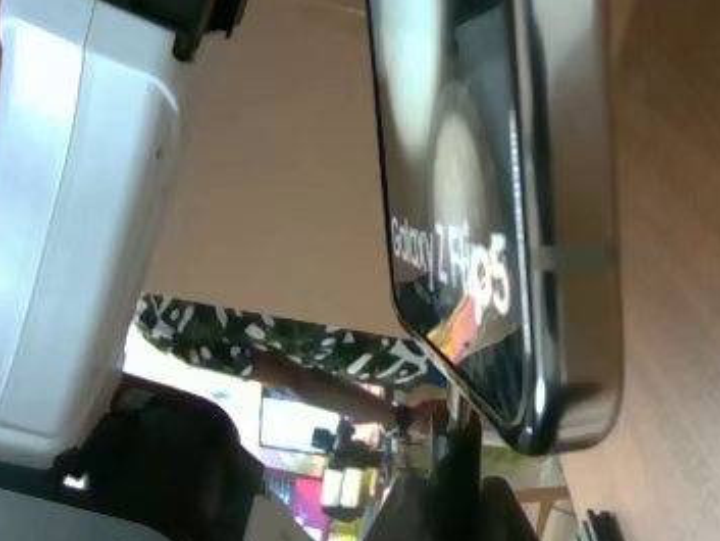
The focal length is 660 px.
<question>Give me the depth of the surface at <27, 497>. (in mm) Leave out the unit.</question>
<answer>269</answer>
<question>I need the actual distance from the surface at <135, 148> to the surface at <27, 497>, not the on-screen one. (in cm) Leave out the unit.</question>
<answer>14.0</answer>
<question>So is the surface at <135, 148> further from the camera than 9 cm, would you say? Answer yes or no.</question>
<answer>Yes</answer>
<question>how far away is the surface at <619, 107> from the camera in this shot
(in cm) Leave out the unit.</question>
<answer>69.4</answer>
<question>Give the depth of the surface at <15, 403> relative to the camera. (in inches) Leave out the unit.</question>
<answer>10.5</answer>
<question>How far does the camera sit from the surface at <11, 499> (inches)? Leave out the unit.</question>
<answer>10.6</answer>
